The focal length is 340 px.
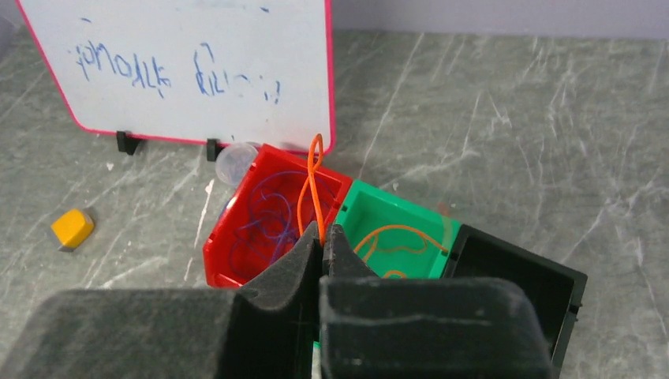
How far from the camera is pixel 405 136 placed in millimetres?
472

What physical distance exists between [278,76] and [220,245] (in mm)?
207

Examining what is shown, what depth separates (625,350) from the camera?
357mm

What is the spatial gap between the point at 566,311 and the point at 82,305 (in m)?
0.372

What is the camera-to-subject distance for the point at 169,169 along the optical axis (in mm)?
511

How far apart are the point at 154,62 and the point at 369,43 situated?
0.306m

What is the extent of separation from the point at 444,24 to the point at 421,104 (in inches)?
5.30

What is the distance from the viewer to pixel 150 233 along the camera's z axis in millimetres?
481

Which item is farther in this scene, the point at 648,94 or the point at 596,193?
the point at 648,94

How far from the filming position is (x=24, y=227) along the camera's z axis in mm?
515

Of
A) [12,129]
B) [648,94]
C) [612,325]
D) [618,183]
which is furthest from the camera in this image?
[12,129]

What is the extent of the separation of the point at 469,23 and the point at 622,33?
20.3cm

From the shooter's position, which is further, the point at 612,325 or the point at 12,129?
the point at 12,129

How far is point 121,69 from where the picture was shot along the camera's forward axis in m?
0.448

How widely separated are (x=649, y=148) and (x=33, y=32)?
80.8 cm

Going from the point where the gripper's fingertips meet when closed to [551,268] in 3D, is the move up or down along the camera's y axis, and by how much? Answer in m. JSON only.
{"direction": "down", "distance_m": 0.057}

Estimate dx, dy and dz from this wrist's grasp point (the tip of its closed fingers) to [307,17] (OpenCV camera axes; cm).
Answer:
(-2.9, -19.5, 20.5)

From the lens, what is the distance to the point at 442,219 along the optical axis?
1.146 ft

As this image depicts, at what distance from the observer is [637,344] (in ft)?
1.172

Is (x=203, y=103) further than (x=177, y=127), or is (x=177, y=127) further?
(x=177, y=127)

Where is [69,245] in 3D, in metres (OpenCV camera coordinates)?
(-0.383, 0.081, 0.477)

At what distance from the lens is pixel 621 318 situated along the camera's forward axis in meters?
0.366

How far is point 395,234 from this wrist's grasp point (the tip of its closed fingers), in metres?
0.292

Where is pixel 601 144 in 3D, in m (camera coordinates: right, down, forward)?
(0.331, -0.054, 0.430)

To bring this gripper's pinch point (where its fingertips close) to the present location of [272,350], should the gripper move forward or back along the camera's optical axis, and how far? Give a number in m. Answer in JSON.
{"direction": "back", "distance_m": 0.099}

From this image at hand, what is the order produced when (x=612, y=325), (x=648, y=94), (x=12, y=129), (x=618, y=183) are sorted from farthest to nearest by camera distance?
(x=12, y=129) → (x=648, y=94) → (x=618, y=183) → (x=612, y=325)

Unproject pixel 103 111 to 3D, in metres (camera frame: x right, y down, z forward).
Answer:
(-0.346, -0.111, 0.495)
